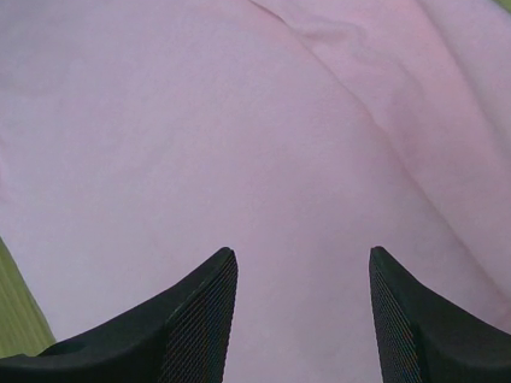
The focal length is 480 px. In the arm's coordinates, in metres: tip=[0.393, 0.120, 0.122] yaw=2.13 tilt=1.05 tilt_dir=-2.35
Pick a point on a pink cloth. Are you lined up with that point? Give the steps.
Pink cloth: at (271, 82)
Where the gripper would land if lowered vertically: (386, 258)
Gap right in the picture ≈ -0.065 m
Gap up in the picture ≈ 0.104 m
Picture right, in the arm's axes = (cos(yaw), sin(yaw)) = (cos(2.13), sin(2.13)) = (-0.531, 0.848)
Picture up, in the arm's axes = (-sin(yaw), cos(yaw)) = (-0.848, -0.531)
Move = gap right × picture right + gap up × picture up = -0.065 × (-0.531, 0.848) + 0.104 × (-0.848, -0.531) = (-0.054, -0.110) m
New position = tip + move = (0.393, 0.120) + (-0.054, -0.110) = (0.339, 0.010) m
Length of the move = √((-0.054)² + (-0.110)²) = 0.123 m
Lined up (within 0.02 m)? 0.123 ≥ 0.02, so no
